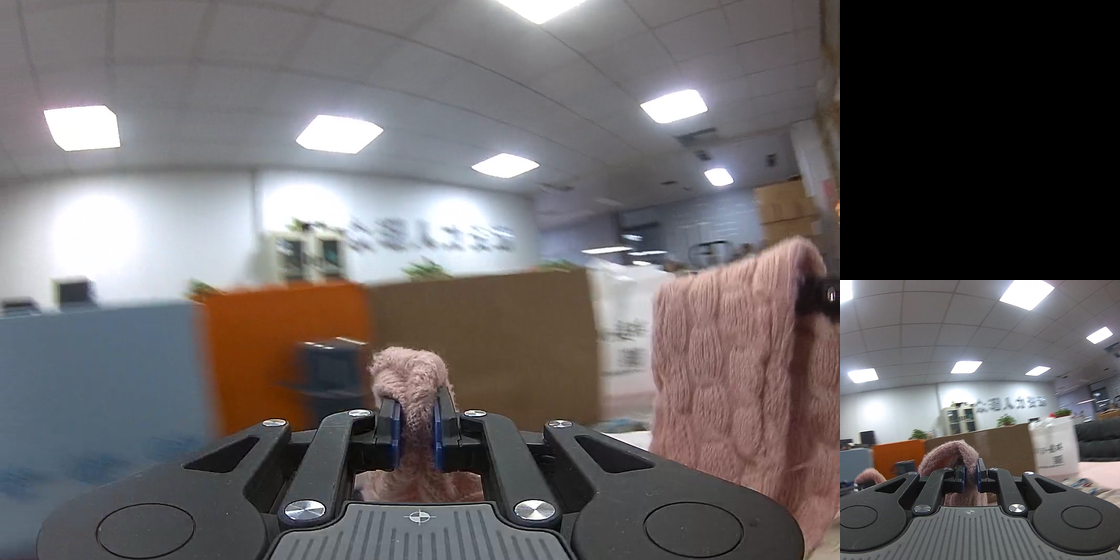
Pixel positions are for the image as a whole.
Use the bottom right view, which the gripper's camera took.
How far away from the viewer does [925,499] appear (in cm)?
6.2

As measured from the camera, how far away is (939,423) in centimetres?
396.4

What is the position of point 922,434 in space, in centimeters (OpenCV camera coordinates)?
(-129.7, 32.0, 345.6)

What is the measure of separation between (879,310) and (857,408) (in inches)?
113.81

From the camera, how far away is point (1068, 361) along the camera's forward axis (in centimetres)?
387.7

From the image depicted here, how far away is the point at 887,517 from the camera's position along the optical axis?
4.4cm

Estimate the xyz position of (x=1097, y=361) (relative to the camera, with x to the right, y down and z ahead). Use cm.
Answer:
(368.8, -180.8, 375.3)

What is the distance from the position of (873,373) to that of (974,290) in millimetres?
2554

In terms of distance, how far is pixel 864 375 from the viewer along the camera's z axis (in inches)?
103.90

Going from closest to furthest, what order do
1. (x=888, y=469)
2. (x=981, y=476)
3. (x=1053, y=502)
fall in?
(x=1053, y=502) → (x=981, y=476) → (x=888, y=469)

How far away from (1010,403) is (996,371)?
3.781 feet

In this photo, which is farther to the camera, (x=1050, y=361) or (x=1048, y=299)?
(x=1050, y=361)

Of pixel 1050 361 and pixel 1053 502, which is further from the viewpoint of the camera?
pixel 1050 361

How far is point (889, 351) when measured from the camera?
88.60 inches

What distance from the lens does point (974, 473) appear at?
116 millimetres

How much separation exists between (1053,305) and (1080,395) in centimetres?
445.9

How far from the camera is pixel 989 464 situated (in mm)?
569

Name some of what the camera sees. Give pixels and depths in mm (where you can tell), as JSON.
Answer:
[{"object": "black sofa", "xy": [1112, 439]}, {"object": "white carton", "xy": [1054, 443], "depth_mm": 647}, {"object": "long brown cardboard box", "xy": [980, 446], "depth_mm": 573}, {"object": "orange partition", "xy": [899, 458]}]
